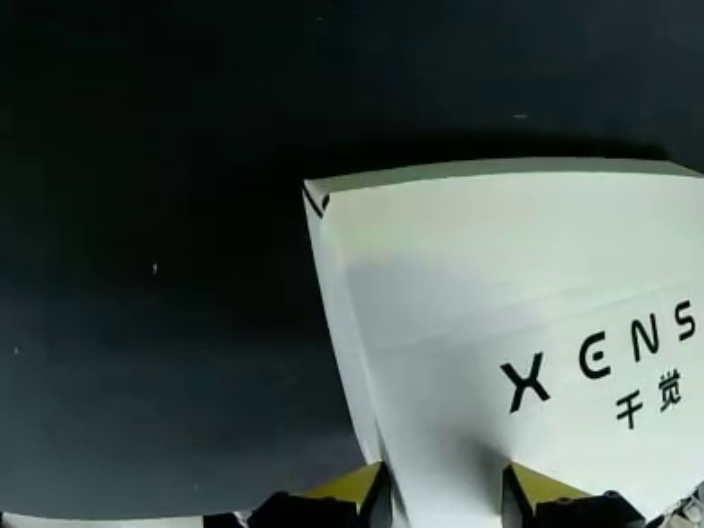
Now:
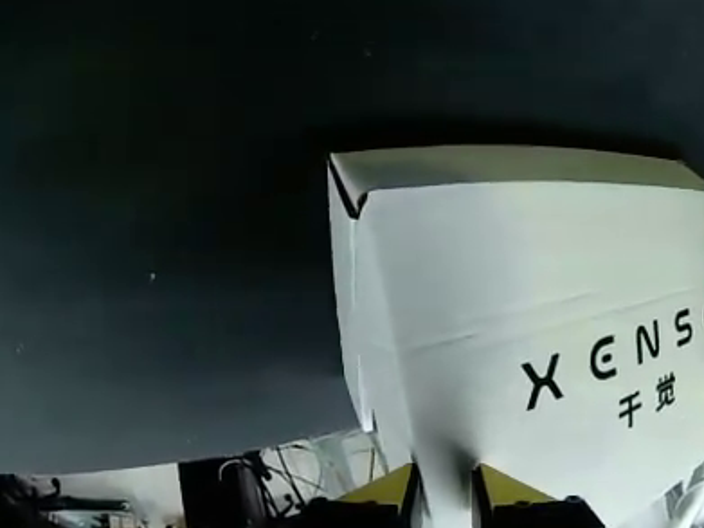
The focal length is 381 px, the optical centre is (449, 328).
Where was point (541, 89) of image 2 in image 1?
[523, 97]
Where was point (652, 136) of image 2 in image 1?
[640, 138]
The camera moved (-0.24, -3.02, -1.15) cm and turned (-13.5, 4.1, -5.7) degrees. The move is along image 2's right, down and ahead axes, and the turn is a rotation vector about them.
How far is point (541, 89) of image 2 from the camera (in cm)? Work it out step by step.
In image 1: (523, 97)
Lens distortion: too large to triangulate
Depth ≈ 12.5 cm
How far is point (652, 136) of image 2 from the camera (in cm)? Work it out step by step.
In image 1: (640, 138)
Lens distortion: too large to triangulate
Depth ≈ 16.4 cm
